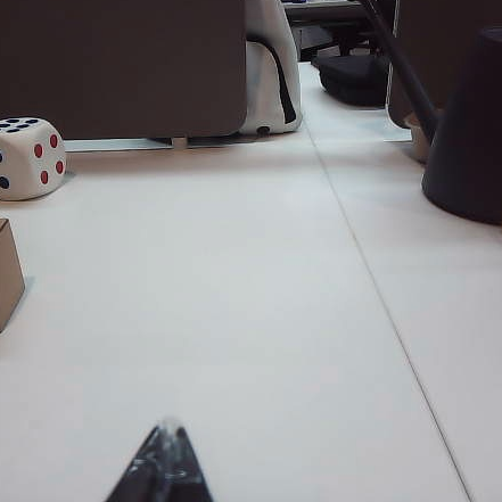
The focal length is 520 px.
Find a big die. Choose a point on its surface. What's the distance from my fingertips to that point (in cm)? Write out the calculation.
Where the fingertips would meet: pixel (168, 428), depth ~ 9.6 cm
Big die: pixel (17, 154), depth ~ 59.1 cm
Forward = object depth - fingertip depth = 59.1 - 9.6 = 49.5 cm
Right of the fingertips ~ -21.8 cm
Down from the fingertips ~ -12.0 cm
Straight-line distance = sqrt(forward**2 + right**2 + down**2) = sqrt(49.5**2 + (-21.8)**2 + (-12.0)**2) = 55.4 cm
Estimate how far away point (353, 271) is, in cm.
44.9
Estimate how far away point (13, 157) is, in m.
0.59
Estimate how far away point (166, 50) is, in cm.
70.0
